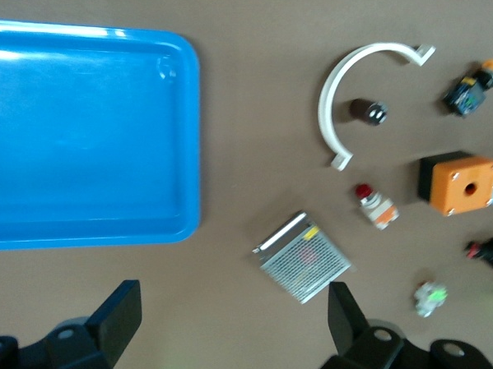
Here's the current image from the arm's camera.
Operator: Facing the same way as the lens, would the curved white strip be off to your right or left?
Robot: right
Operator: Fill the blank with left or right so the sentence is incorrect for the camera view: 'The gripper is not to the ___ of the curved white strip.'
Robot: left
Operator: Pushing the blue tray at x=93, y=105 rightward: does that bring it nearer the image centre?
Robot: yes
